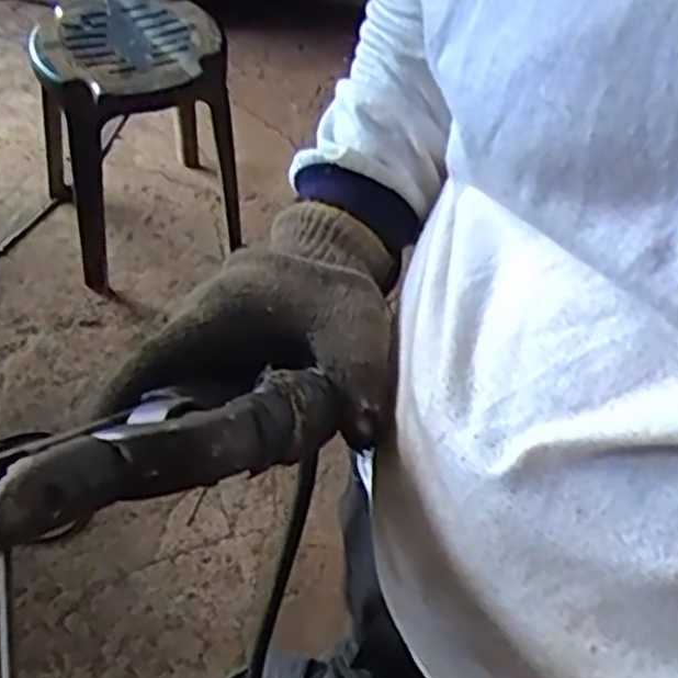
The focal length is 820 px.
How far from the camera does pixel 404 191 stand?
0.412 meters

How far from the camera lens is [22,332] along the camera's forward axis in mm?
1468

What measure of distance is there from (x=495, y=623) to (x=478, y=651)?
22 millimetres

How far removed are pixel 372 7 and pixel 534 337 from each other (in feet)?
0.812

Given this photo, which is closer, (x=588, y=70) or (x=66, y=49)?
(x=588, y=70)

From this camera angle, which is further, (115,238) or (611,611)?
(115,238)

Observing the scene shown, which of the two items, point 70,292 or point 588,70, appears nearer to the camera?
point 588,70

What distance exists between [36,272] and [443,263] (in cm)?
136.6

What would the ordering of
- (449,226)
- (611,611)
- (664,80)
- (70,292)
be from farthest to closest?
(70,292), (449,226), (611,611), (664,80)

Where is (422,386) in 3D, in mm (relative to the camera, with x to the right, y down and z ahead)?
(32, 18, 314)

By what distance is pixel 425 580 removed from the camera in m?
0.319

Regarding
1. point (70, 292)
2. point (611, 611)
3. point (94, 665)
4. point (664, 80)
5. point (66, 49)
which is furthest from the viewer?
point (70, 292)

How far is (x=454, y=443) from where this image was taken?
0.286 metres

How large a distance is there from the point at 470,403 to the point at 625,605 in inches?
3.15

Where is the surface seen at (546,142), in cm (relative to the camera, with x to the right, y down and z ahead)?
(6.0, -5.7, 24.1)

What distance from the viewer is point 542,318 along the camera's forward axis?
27.9 cm

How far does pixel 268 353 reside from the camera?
0.360 metres

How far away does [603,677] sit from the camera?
26.3 cm

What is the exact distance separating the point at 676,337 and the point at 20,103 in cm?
195.1

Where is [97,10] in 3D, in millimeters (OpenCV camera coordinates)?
(-440, -598, 1470)

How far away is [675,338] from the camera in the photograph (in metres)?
0.247

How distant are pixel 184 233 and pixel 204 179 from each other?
192mm

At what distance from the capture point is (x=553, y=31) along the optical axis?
225mm
